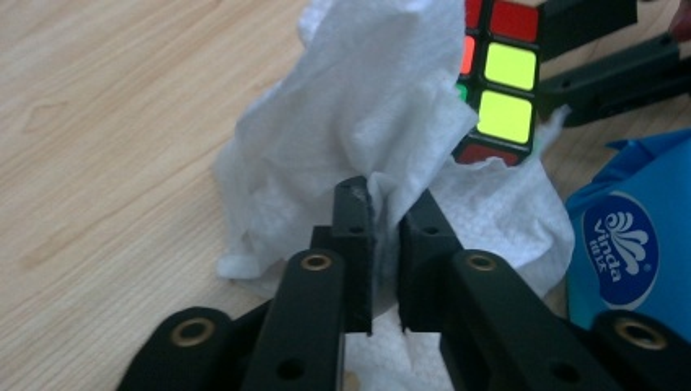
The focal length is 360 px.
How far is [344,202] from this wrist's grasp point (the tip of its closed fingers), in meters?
0.027

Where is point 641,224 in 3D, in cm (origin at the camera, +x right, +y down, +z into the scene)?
(8.3, 0.8, 9.9)

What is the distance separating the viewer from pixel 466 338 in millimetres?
63

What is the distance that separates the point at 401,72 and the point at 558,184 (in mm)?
105

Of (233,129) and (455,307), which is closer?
(455,307)

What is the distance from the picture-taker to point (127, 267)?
0.137 metres

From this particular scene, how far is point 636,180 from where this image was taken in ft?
0.335

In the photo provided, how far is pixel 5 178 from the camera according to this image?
149mm

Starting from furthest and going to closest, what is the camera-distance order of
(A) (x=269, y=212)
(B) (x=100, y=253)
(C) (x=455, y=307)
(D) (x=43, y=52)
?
1. (D) (x=43, y=52)
2. (B) (x=100, y=253)
3. (A) (x=269, y=212)
4. (C) (x=455, y=307)

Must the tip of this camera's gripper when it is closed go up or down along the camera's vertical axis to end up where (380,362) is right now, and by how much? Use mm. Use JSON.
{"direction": "down", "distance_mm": 51}

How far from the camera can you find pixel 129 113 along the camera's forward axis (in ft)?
0.530

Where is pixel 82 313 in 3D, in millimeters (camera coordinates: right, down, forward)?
(-98, 44, 131)

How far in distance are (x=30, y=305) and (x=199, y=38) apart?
0.137 m

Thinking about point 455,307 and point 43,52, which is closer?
point 455,307

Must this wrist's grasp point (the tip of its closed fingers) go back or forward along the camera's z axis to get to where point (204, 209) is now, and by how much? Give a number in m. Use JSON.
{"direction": "forward", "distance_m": 0.032}

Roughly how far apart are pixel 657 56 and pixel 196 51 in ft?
0.601

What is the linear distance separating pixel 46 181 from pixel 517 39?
18.8 cm

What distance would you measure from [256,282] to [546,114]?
12.0 centimetres

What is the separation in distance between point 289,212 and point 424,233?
2.05 inches

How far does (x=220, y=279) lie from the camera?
13.5 cm

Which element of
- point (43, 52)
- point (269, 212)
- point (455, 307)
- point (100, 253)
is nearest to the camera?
point (455, 307)

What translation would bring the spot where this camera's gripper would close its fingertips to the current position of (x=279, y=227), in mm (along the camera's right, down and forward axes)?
(-31, 3, 1)

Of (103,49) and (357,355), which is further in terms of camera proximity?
(103,49)

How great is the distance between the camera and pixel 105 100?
0.164 meters

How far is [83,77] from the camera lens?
0.168 metres

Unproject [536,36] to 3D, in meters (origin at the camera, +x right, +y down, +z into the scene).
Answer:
(0.056, -0.047, 0.103)

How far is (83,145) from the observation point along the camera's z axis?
0.155m
